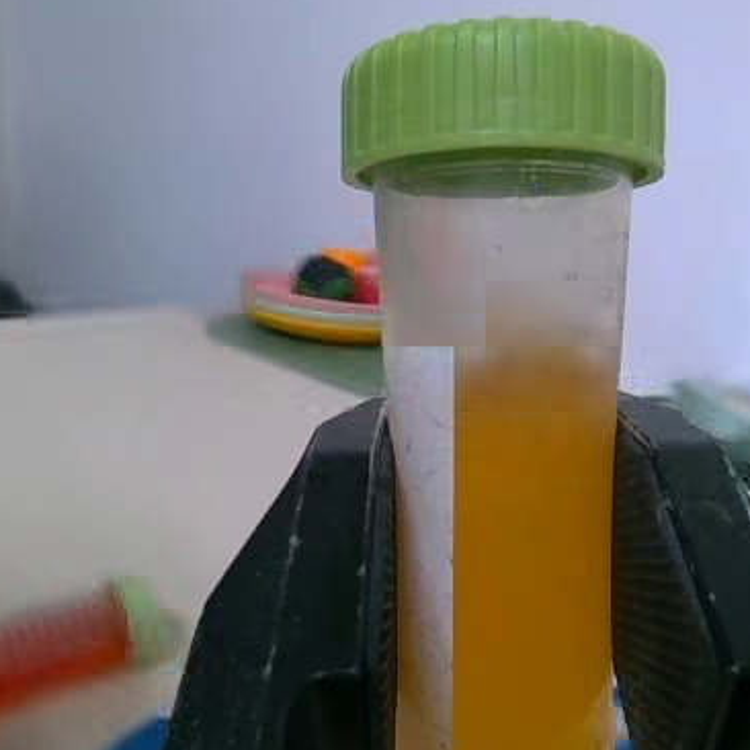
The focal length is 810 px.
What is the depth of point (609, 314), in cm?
7.8
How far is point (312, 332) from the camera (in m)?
0.737
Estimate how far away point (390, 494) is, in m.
0.079
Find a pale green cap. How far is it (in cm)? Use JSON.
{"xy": [509, 82], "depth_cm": 6.8}
